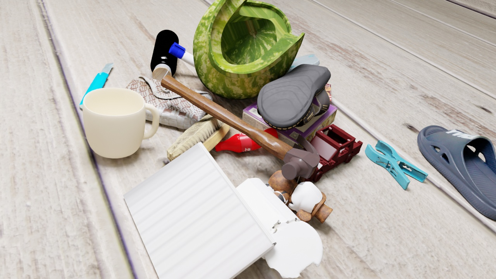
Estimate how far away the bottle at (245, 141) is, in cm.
67.2
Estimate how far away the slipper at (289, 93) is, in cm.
69.2
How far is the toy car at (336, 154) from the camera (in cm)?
67.7
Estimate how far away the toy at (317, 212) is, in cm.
56.6
